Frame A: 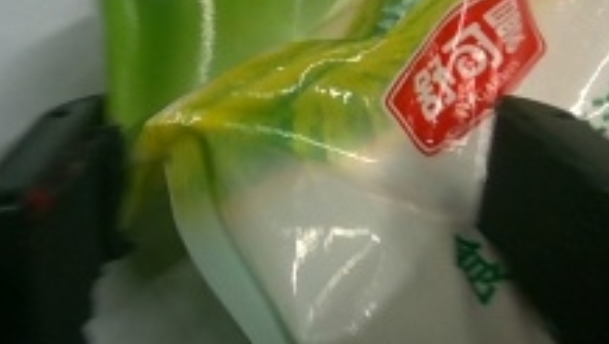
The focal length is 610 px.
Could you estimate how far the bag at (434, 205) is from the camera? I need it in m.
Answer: 0.098
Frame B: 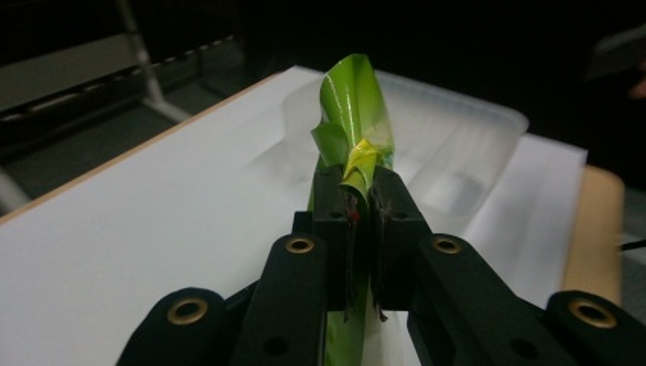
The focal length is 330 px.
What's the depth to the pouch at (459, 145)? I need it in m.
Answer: 0.394
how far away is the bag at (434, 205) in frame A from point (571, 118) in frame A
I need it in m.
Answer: 0.024
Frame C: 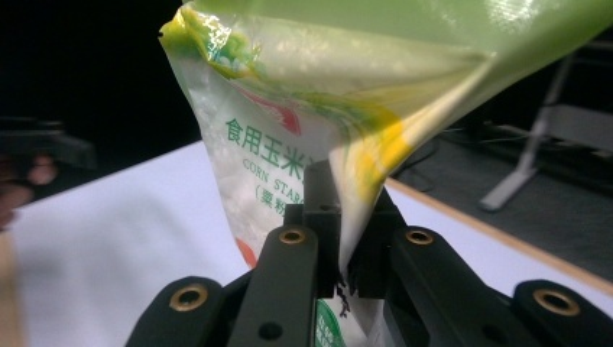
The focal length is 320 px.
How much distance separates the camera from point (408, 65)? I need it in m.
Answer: 0.067
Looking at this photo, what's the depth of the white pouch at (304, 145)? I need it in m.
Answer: 0.112
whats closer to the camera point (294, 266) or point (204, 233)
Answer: point (294, 266)
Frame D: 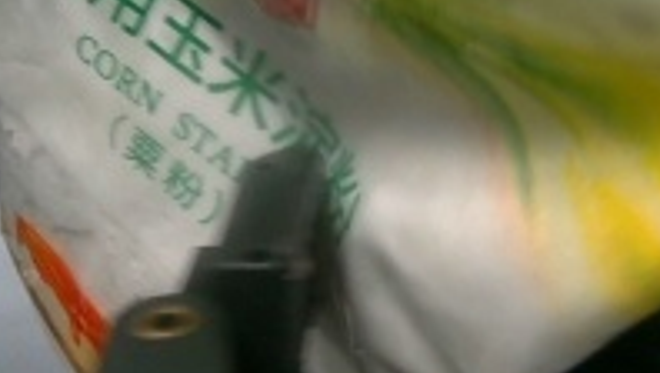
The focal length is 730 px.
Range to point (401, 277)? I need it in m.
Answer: 0.088
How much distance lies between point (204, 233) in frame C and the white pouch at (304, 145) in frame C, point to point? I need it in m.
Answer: 0.400
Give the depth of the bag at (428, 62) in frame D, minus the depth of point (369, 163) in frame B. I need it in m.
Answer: -0.029
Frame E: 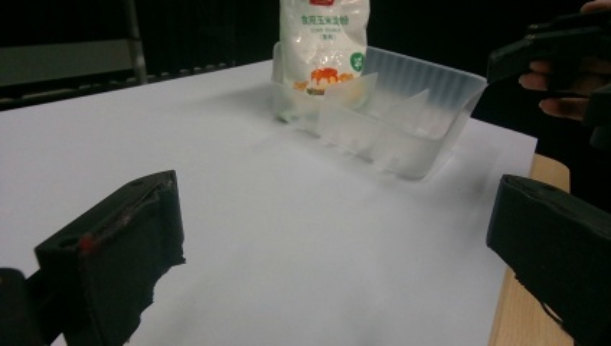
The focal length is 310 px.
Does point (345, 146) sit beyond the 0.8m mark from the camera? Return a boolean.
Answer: False
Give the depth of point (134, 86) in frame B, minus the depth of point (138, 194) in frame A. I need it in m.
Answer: 1.940
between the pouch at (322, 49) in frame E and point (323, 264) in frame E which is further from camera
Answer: pouch at (322, 49) in frame E
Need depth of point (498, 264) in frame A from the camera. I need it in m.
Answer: 0.099
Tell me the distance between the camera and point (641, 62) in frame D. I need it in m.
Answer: 0.068
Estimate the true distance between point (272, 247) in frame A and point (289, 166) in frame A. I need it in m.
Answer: 0.012
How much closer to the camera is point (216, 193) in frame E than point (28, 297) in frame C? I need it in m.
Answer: 0.114
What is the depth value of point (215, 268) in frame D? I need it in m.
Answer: 0.078
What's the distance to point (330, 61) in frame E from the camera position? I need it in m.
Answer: 0.400
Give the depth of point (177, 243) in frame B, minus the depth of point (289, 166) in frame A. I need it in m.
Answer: 0.252
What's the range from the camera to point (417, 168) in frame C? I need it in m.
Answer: 1.720
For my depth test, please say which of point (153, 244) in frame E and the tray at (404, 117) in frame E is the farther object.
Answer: tray at (404, 117) in frame E
